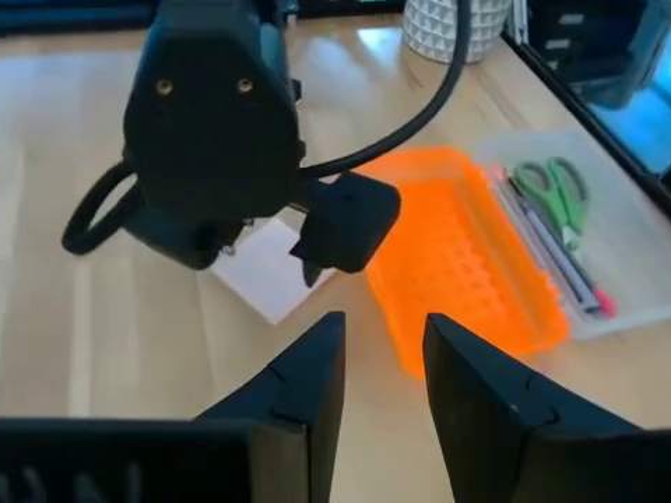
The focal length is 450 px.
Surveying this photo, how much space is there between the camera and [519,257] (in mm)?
386

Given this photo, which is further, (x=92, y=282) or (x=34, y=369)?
(x=92, y=282)

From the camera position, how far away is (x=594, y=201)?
0.456 meters

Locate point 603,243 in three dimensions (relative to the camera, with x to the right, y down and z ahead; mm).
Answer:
(258, -7, 428)

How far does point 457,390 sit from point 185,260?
0.186 meters

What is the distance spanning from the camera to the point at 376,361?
0.343m

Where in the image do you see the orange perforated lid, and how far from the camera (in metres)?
(467, 252), 0.406 metres

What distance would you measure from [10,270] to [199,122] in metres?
0.308

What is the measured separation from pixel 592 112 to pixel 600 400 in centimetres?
38.6

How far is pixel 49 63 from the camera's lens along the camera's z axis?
53.3 cm

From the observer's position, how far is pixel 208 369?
1.080 ft

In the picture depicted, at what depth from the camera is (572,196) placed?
45.5 centimetres

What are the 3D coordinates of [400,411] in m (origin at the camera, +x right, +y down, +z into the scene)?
(0.047, 0.115, 0.322)

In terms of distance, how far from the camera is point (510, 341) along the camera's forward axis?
1.165ft

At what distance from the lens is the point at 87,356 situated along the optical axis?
0.328 meters

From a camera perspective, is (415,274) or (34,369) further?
(415,274)

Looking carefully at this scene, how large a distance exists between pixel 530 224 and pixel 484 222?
0.146 feet

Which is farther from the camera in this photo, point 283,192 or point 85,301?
point 85,301
